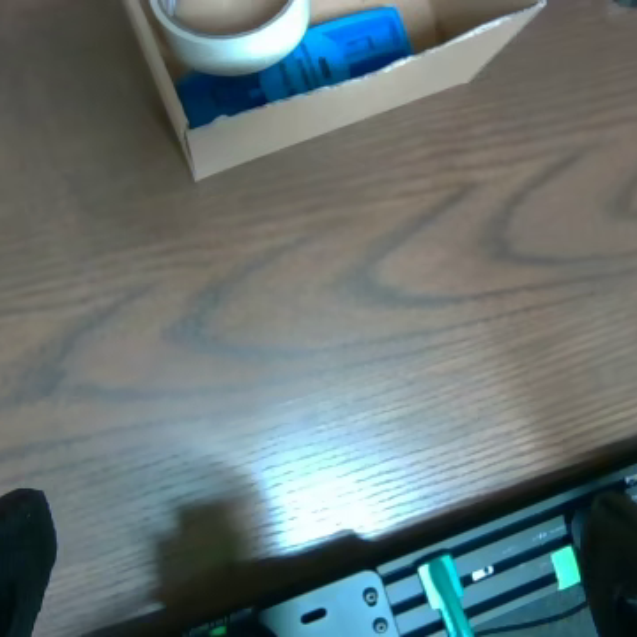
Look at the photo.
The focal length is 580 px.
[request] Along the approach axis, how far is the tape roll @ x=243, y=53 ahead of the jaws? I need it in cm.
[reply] That'd be 27.2 cm.
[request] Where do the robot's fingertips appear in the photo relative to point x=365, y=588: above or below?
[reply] The robot's fingertips appear above point x=365, y=588 in the photo.
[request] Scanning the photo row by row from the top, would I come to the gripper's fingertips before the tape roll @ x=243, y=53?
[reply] No.
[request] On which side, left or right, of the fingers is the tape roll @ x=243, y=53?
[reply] Left!
